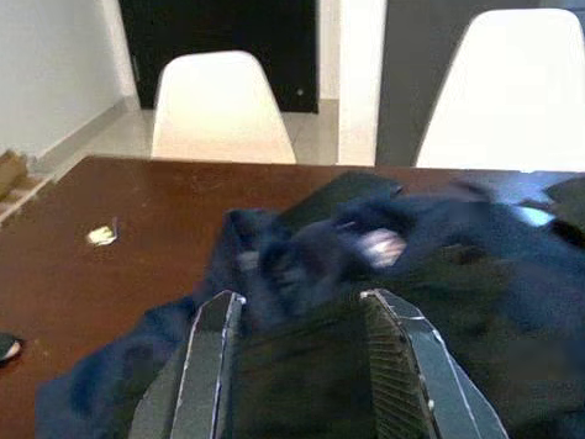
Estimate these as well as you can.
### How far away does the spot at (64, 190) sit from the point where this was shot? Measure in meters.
Around 0.784 meters.

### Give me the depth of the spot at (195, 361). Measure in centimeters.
Around 8.3 centimeters.

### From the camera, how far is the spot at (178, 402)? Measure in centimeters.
Around 7.5 centimeters.

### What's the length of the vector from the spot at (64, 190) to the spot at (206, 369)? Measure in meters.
Around 0.786 meters.

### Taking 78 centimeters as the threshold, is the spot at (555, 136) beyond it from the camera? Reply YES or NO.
YES.

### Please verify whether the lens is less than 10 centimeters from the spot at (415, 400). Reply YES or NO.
YES.

